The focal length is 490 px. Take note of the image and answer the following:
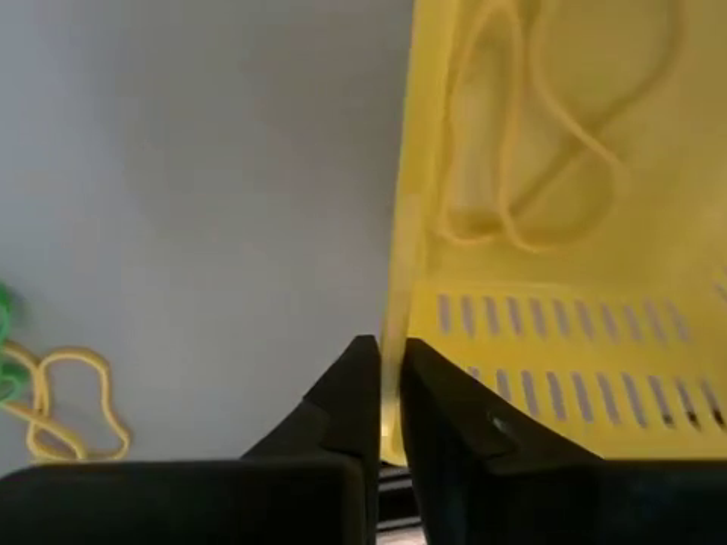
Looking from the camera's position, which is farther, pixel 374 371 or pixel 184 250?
pixel 184 250

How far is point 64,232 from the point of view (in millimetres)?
130

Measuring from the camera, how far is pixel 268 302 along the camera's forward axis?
156mm

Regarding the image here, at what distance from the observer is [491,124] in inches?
5.15

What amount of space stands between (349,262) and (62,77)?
8.6 centimetres

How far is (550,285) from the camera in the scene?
0.547 feet

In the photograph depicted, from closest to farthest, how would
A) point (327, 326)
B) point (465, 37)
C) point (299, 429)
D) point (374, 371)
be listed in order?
point (299, 429)
point (374, 371)
point (465, 37)
point (327, 326)

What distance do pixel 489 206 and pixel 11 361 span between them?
0.16 metres

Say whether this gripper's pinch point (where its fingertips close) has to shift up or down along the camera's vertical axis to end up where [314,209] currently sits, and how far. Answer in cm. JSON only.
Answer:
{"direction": "up", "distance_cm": 3.8}

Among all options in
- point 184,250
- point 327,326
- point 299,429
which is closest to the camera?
point 299,429

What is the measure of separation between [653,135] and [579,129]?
2.4 cm

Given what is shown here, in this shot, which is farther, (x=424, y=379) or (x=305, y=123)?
(x=305, y=123)

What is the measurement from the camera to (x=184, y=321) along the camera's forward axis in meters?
0.16

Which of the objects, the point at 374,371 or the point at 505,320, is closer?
the point at 374,371

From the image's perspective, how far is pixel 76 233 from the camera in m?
0.13

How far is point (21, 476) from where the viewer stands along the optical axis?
0.113 feet

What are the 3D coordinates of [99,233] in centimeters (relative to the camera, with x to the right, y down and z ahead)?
(-7.3, -1.1, 13.1)

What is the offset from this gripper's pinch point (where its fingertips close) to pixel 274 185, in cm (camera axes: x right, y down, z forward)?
(-2.9, -4.3, 1.9)

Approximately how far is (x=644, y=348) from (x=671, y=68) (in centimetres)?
8.2

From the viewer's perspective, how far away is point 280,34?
106mm

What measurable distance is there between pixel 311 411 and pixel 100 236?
0.308 feet

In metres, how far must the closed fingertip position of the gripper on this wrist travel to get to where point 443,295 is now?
0.06

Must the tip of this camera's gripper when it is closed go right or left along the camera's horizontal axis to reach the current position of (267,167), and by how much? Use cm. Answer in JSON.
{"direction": "left", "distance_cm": 3.0}

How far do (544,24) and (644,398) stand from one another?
0.11 metres

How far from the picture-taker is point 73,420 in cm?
17.8

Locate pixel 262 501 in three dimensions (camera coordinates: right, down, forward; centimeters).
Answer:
(-0.7, 1.7, 3.5)

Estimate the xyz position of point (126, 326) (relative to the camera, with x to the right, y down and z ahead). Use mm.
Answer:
(-76, 17, 154)
